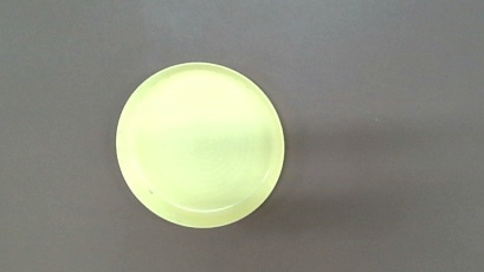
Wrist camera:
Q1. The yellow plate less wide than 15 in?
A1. yes

